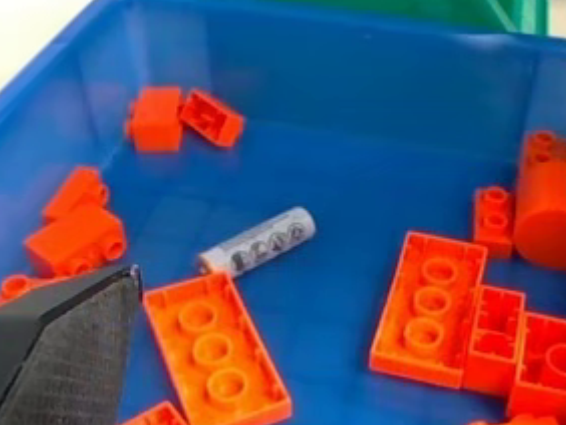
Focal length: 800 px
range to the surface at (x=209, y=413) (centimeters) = 23.1
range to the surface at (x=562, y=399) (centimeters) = 22.0
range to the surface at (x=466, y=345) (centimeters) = 23.9
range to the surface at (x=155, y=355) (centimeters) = 25.7
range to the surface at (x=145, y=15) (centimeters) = 34.0
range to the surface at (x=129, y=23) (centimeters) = 34.1
